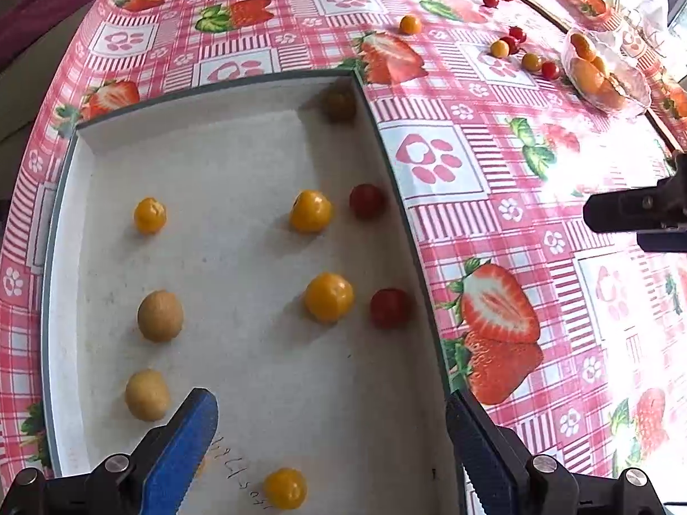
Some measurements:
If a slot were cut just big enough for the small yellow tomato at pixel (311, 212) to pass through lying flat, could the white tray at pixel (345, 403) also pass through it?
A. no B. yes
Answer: A
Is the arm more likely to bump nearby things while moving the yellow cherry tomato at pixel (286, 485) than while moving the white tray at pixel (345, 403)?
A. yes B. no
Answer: B
